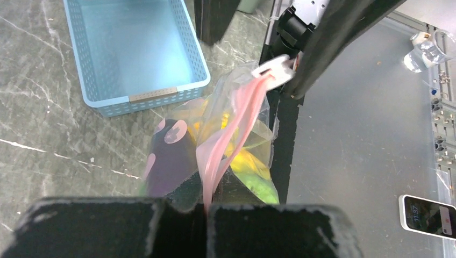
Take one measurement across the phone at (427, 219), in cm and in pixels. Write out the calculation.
Real size ≈ 7.9 cm
Edges: (424, 233), (432, 200)
Size in the image = √((432 - 424)² + (233 - 200)²) = 34 px
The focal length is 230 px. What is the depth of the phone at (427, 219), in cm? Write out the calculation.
Distance from the camera = focal length × real size / size in the image = 230 × 7.9 / 34 = 53.4 cm
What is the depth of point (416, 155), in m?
0.579
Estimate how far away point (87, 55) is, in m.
0.444
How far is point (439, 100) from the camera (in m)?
0.635
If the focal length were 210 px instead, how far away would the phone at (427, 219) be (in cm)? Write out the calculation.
Distance from the camera = focal length × real size / size in the image = 210 × 7.9 / 34 = 48.8 cm
